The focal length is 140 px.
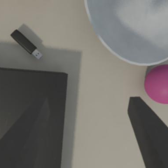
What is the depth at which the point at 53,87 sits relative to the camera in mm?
184

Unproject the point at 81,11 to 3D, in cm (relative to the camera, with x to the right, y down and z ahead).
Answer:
(-0.4, -11.0, 21.2)

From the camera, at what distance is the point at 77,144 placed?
0.796ft

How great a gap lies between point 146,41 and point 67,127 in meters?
0.20

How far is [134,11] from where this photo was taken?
0.23 m

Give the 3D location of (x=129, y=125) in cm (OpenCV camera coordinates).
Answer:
(8.6, 8.0, 26.6)

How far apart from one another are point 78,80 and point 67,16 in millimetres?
96

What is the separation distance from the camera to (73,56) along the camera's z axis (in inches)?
8.63

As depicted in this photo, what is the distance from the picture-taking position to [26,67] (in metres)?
0.20

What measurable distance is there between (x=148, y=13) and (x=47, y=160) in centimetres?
28.1

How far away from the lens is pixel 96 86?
0.24 m

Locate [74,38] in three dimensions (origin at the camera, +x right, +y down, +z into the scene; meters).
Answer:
(-0.015, -0.070, 0.215)

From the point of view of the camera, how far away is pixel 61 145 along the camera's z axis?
7.80 inches

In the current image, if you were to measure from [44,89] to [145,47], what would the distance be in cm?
17.3

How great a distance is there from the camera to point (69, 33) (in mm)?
213

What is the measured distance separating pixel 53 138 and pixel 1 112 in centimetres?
7.3

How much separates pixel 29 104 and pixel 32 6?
0.13 m

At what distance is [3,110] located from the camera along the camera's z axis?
172 millimetres
